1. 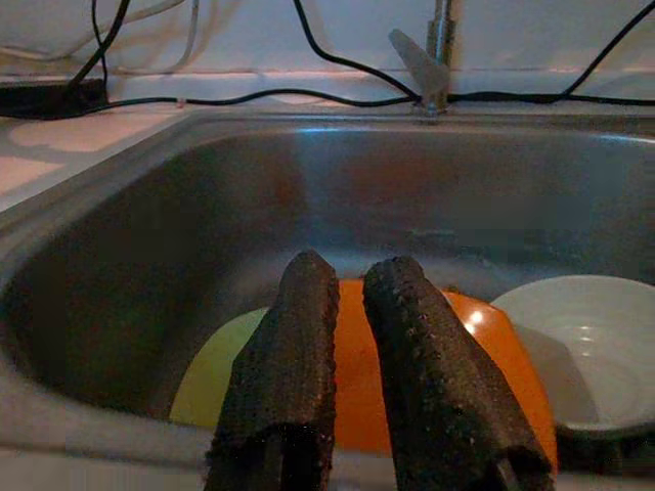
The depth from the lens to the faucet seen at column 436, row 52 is 42.0 centimetres.
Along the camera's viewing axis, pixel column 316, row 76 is 49.0 centimetres out.
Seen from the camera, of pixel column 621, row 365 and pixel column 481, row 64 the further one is pixel column 481, row 64.
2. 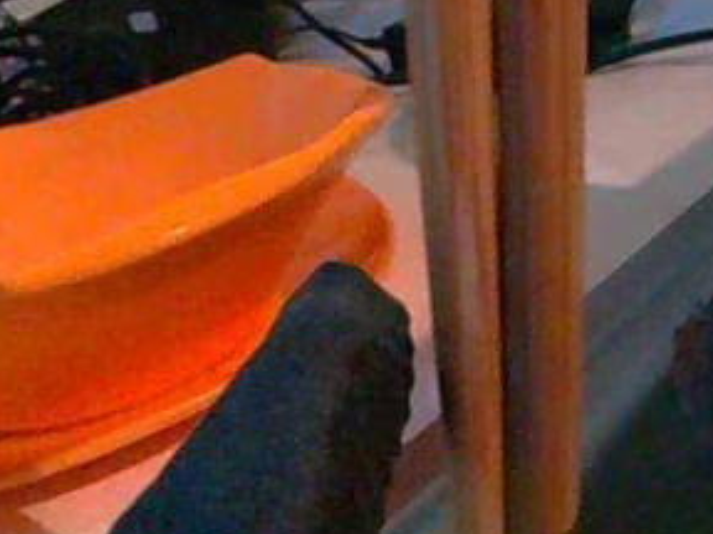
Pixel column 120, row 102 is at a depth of 37.6 centimetres.
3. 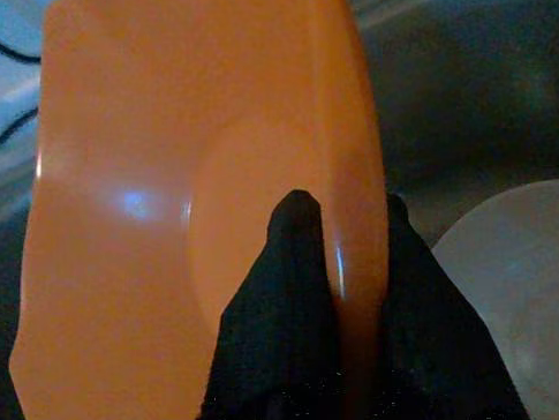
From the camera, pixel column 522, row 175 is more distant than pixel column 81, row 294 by 11.4 centimetres.
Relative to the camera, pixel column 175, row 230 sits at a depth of 21.3 centimetres.
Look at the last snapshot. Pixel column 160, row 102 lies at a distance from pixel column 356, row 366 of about 16.5 centimetres.
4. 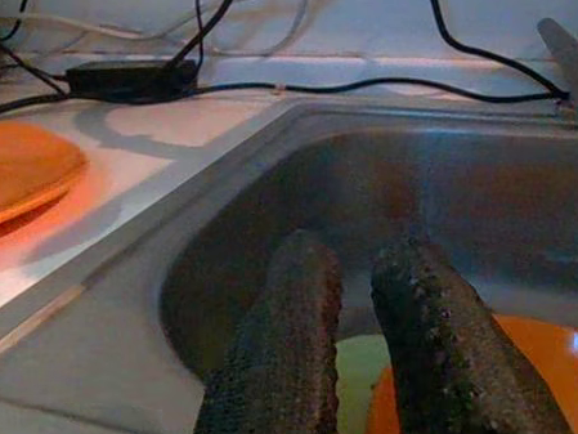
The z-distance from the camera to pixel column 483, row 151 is 44.5 centimetres.
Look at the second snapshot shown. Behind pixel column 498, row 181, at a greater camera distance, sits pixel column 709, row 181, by 24.7 centimetres.
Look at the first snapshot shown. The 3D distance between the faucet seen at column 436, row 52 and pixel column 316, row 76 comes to 14.3 centimetres.
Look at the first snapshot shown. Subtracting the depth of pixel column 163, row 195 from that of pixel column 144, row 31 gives 15.5 centimetres.
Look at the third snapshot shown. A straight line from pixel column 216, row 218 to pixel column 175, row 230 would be 3.0 centimetres long.
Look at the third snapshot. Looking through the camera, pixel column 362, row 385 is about 6.7 centimetres away.
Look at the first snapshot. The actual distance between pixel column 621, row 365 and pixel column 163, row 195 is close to 38.1 centimetres.
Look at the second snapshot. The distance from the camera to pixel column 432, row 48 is 8.1 centimetres.
